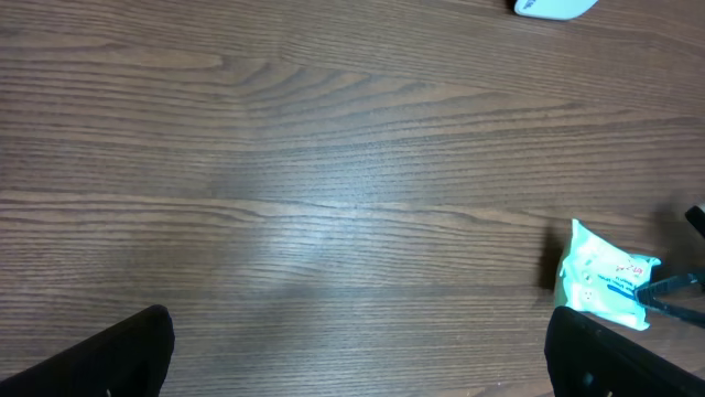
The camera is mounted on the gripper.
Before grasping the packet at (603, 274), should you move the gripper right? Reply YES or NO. YES
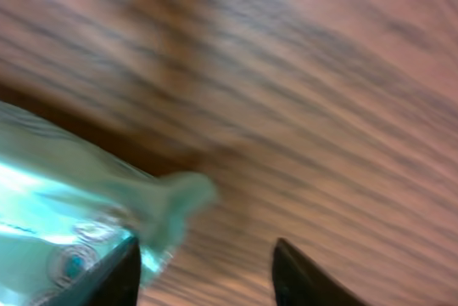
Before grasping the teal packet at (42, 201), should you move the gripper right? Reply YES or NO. NO
